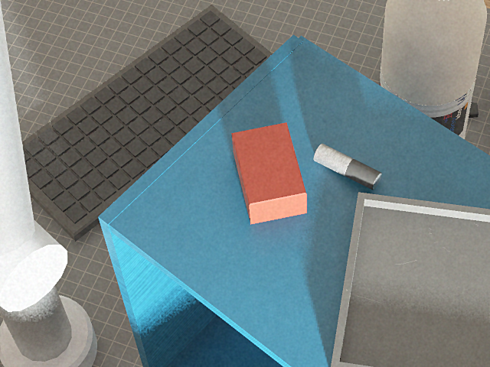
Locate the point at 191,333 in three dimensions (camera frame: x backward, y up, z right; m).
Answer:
(-1.107, -0.140, -0.050)

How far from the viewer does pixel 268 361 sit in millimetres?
1104

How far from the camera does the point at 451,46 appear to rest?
1.007m

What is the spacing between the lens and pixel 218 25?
1.317 meters

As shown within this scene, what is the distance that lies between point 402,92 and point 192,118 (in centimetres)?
26.8

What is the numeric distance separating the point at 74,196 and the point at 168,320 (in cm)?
21.9

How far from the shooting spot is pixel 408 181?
0.867 m

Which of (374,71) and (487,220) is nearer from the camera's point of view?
(487,220)

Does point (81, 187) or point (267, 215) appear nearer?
point (267, 215)

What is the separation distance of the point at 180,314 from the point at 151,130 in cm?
25.5

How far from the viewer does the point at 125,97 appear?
4.165 ft

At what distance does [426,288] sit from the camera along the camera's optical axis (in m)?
0.816

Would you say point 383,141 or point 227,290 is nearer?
point 227,290

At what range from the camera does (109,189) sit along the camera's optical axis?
3.960 ft

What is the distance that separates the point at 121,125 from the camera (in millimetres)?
1250

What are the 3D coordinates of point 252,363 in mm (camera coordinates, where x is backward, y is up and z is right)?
(-1104, -168, 7)

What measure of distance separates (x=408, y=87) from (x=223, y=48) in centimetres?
29.8

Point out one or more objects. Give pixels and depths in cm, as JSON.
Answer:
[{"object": "box", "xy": [269, 173], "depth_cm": 84.4}]
